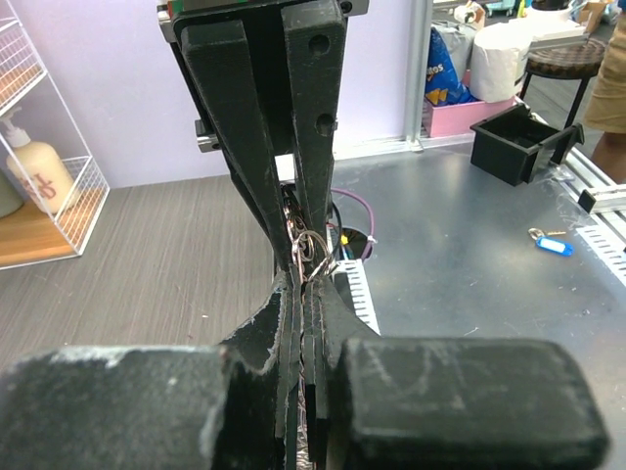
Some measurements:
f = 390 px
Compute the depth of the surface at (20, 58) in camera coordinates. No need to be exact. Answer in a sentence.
The camera is 604 mm from the surface at (20, 58).
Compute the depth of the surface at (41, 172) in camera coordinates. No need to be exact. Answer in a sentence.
The camera is 668 mm from the surface at (41, 172).
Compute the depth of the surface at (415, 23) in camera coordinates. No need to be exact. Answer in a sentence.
The camera is 660 mm from the surface at (415, 23).
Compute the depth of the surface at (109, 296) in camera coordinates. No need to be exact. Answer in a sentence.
The camera is 578 mm from the surface at (109, 296).
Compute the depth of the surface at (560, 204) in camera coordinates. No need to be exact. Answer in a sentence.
The camera is 631 mm from the surface at (560, 204).
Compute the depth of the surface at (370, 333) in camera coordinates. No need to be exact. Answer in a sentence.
The camera is 89 mm from the surface at (370, 333).
